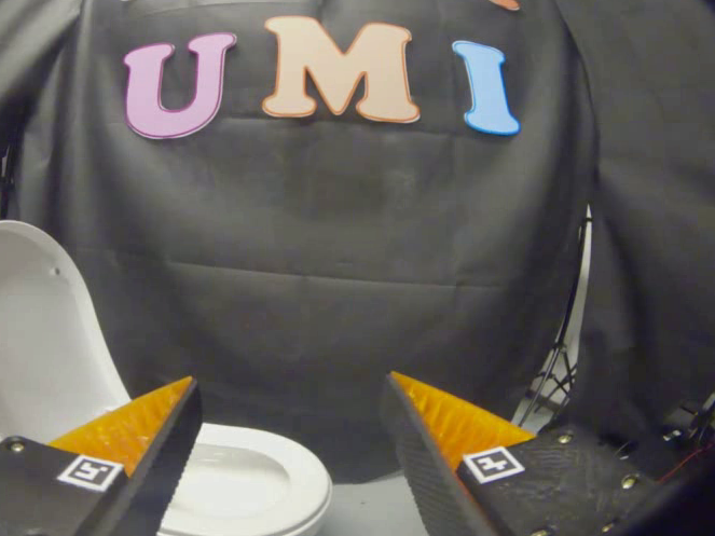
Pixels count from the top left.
If I'm looking through this camera, how far away is the surface at (334, 169)? In mm, please.
761
Report the depth value at the surface at (402, 230). In mm, please.
794
What's the spatial distance between the surface at (402, 230) and the surface at (81, 44)? In mm, please.
1140
does the surface at (389, 53) sit closer to the lens than the surface at (499, 338) does
Answer yes or no.
yes
What distance is the surface at (334, 216) from the camera at? In mm, please.
779
Looking at this photo, what's the depth of the surface at (81, 44)? In mm, please.
603
How far are the surface at (334, 216) and the surface at (499, 338) from each other? In mm, please.
559
How far from the camera would you say the surface at (249, 93) is? In mm, please.
715
